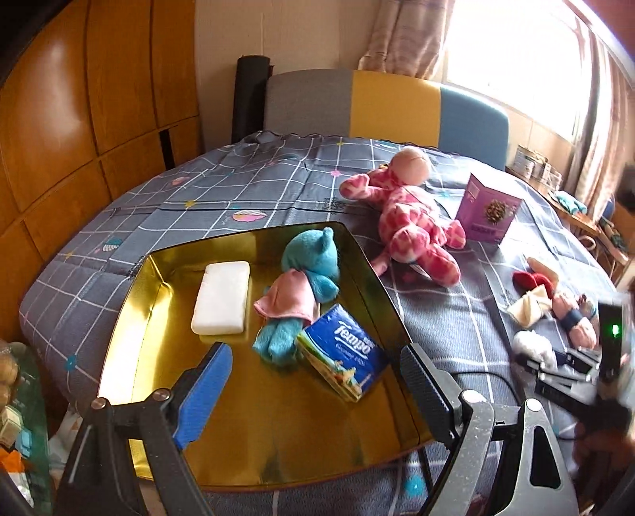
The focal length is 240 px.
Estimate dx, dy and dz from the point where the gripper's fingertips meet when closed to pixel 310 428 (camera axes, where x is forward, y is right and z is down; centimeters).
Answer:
(4.4, -0.4, 9.2)

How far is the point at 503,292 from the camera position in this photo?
0.965ft

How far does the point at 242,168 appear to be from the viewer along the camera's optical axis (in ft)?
2.13

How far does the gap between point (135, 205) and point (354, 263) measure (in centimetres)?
61.2

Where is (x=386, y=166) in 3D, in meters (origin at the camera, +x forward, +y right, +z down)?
(0.405, 0.131, -0.203)

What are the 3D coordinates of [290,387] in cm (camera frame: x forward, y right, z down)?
(20.3, -2.2, 10.0)

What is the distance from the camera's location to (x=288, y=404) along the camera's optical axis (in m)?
0.19

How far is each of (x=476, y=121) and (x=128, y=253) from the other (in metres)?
1.25

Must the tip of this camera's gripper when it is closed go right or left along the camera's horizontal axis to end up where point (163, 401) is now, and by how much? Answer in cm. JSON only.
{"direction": "left", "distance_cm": 5.2}

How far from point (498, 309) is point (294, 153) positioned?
0.68m

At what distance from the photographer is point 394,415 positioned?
0.18 m

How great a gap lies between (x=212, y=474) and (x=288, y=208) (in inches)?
16.41

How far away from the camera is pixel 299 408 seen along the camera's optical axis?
189mm

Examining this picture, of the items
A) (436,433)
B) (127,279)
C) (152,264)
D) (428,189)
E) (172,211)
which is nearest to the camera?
(436,433)

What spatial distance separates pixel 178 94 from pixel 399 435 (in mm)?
1476

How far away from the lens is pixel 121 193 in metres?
0.70

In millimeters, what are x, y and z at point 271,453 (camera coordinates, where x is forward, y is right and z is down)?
(157, -35, 143)

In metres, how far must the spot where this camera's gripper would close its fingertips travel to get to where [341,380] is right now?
0.07

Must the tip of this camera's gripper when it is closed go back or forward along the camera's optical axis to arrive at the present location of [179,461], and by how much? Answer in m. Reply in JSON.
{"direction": "back", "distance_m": 0.089}

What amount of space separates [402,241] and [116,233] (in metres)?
0.58

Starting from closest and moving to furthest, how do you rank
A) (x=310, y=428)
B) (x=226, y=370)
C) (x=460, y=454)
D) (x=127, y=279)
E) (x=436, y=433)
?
(x=460, y=454) < (x=436, y=433) < (x=226, y=370) < (x=310, y=428) < (x=127, y=279)

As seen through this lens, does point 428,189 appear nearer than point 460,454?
No

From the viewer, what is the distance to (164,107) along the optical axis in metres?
0.78

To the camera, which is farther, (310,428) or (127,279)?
(127,279)

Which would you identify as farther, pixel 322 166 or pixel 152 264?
pixel 322 166

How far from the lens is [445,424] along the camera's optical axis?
0.06m

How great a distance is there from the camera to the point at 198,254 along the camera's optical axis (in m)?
0.30
